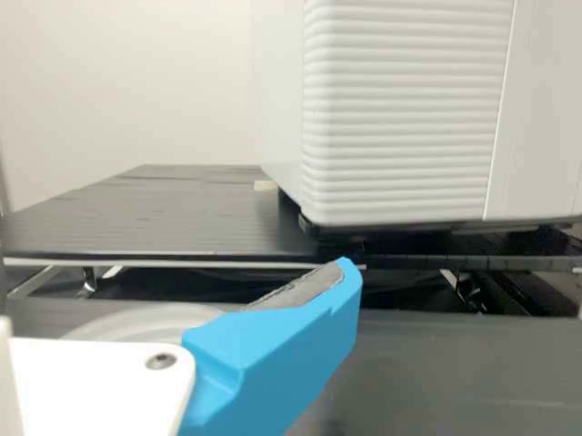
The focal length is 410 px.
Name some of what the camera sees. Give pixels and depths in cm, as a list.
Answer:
- shelf (174, 209): 50.9 cm

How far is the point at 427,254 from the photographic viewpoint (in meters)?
0.34

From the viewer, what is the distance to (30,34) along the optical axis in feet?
2.92

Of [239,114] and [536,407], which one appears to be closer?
[536,407]

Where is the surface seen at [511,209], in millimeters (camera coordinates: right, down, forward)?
(156, -6, 292)

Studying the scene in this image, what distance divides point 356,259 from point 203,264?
0.431ft

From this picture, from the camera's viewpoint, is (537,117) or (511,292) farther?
(511,292)

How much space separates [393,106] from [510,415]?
0.18 meters

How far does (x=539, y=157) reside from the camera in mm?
280

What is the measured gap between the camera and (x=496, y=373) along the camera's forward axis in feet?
0.63

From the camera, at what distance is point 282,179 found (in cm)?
40.4

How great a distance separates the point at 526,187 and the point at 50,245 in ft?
1.29

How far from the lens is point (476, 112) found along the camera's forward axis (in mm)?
268

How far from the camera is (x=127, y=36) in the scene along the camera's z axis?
2.906ft

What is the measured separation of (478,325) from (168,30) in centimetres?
87.4

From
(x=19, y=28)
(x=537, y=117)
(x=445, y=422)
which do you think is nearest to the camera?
(x=445, y=422)

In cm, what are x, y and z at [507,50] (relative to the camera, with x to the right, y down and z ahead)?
(13.6, -10.5, 25.8)

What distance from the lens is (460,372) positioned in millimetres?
193
